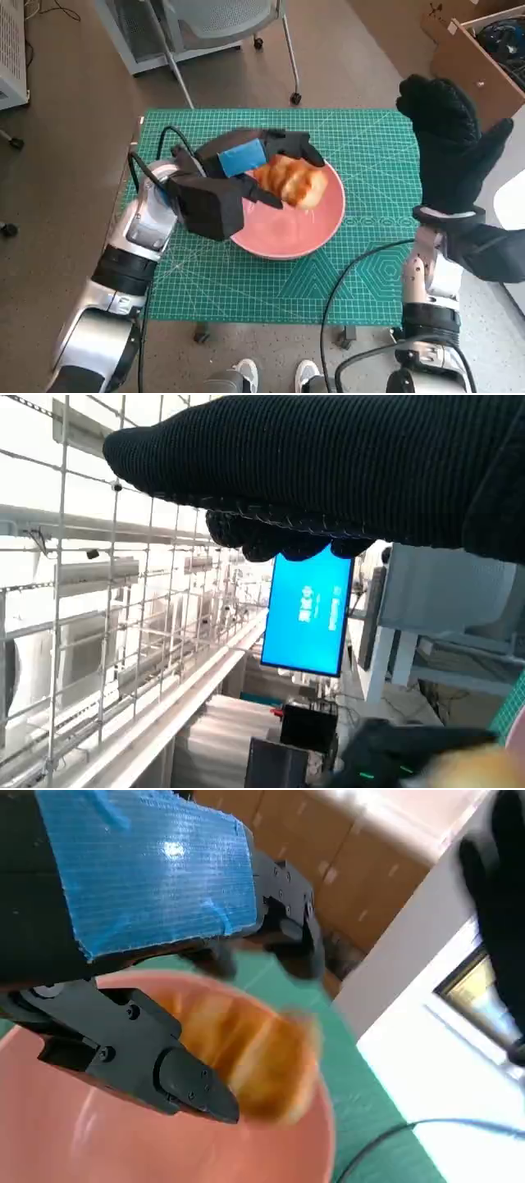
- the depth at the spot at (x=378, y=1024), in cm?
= 101
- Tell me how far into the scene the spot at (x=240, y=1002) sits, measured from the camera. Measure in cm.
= 27
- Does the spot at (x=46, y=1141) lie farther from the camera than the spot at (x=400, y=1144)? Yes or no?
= no
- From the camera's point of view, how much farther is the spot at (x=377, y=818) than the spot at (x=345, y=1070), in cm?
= 116
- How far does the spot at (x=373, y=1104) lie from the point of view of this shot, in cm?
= 36
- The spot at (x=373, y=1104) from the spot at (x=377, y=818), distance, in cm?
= 158
